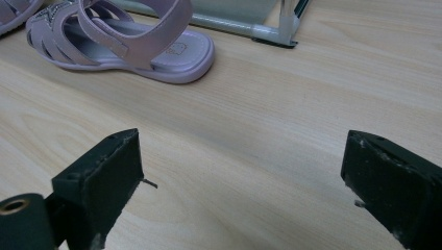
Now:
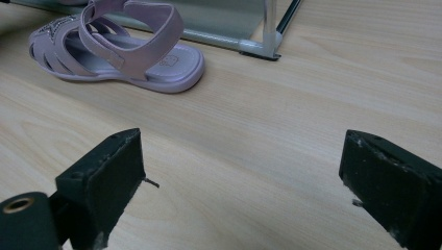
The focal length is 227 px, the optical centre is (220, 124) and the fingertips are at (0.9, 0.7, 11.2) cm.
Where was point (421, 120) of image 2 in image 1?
out of view
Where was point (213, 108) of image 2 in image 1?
[224, 101]
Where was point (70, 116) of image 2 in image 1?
[72, 108]
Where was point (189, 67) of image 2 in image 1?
[198, 55]
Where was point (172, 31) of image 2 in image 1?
[180, 15]
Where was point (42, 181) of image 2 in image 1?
[44, 178]
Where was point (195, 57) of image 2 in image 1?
[204, 45]
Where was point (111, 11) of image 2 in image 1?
out of view
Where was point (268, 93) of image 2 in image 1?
[284, 84]
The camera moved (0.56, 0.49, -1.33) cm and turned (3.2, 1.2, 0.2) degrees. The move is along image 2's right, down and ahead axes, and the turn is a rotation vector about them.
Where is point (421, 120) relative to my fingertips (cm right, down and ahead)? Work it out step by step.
Same point in image 1: out of view, so can't triangulate
Depth ≈ 15.9 cm
Right of the camera = (x − centre x) × depth / focal length = (421 − 220) × 15.9 / 227 = 14.1 cm
Down from the camera = (y − centre y) × depth / focal length = (120 − 124) × 15.9 / 227 = -0.3 cm
From the fingertips = (right, down, depth) − fingertips = (14.1, -0.3, 15.9) − (0.9, 0.7, 11.2) = (13.2, -1.0, 4.7) cm
Between the fingers? no
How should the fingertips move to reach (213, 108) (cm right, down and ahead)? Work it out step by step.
Same point in image 1: (224, 101)
Lens distortion: small
Corrected for the turn = (224, 101) rotated by (-3.2, -1.2, -0.2) degrees = (219, 114)
Disparity in x = 219 − 213 = 6 px, too small to triangulate
Depth ≈ 18.6 cm
Right of the camera = (x − centre x) × depth / focal length = (213 − 220) × 18.6 / 227 = -0.6 cm
Down from the camera = (y − centre y) × depth / focal length = (108 − 124) × 18.6 / 227 = -1.3 cm
From the fingertips = (right, down, depth) − fingertips = (-0.6, -1.3, 18.6) − (0.9, 0.7, 11.2) = (-1.5, -2.0, 7.4) cm
Between the fingers? no
